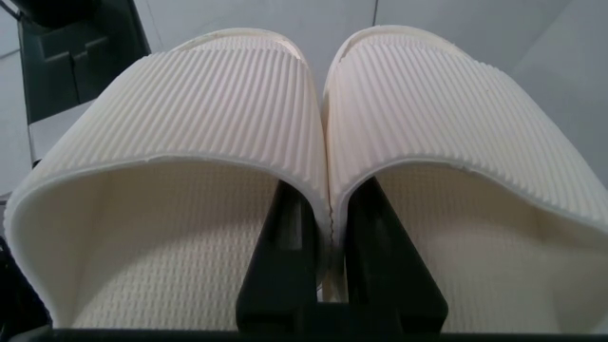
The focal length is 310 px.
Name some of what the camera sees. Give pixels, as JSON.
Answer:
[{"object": "slippers", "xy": [219, 104]}]

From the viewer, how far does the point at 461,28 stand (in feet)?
1.149
